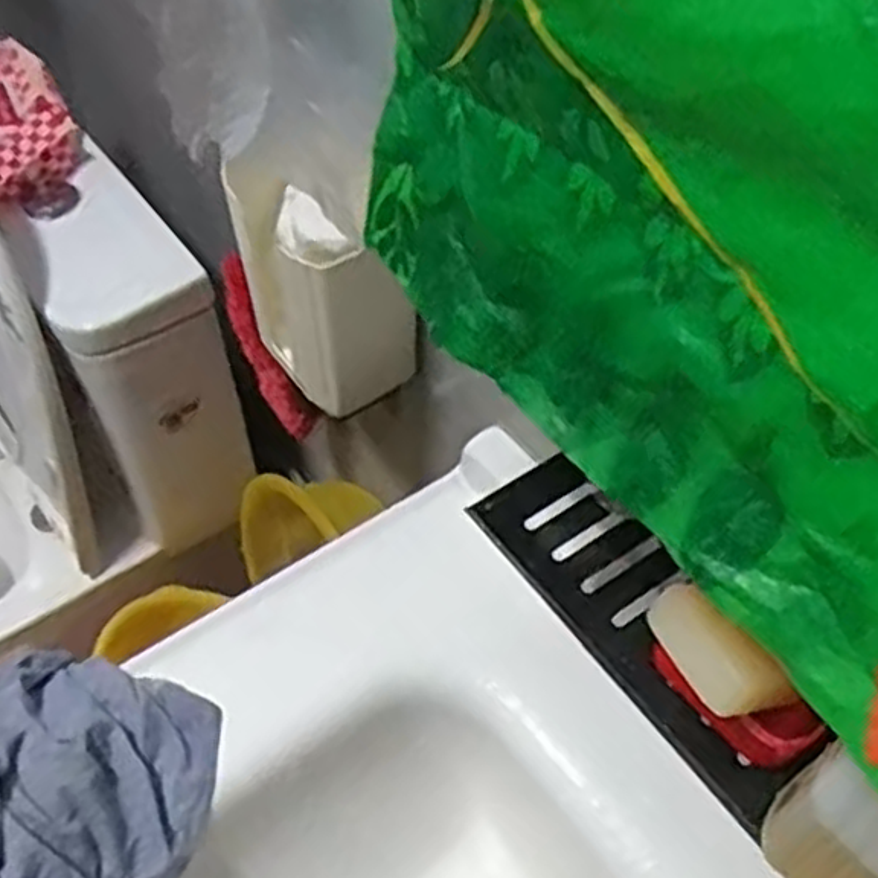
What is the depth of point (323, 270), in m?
0.699
